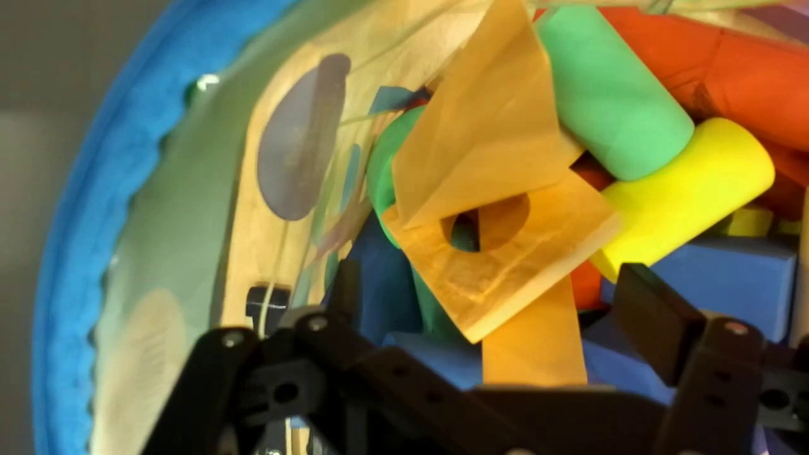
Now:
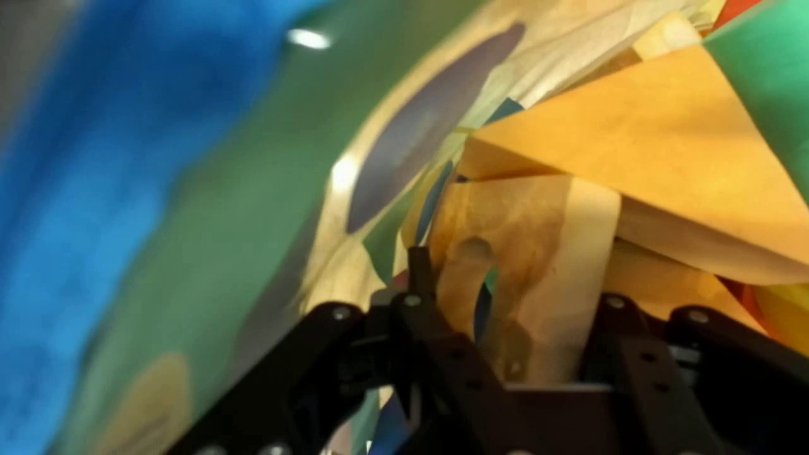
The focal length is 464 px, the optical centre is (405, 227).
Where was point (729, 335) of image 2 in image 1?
on the gripper
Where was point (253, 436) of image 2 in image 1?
on the gripper
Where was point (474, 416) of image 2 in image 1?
on the gripper
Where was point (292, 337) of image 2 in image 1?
on the gripper
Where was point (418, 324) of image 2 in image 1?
on the gripper
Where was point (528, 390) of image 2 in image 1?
on the gripper
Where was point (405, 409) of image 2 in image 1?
on the gripper
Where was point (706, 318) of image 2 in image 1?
on the gripper
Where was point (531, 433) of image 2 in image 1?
on the gripper
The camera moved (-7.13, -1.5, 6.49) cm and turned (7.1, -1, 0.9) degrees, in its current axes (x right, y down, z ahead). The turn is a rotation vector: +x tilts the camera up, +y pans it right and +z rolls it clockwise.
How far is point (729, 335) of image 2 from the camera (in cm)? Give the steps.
Match in image 1: it moves with the camera, so can't triangulate
Depth ≈ 11.0 cm
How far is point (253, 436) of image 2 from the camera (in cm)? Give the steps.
Match in image 1: it moves with the camera, so can't triangulate
Depth ≈ 7.9 cm
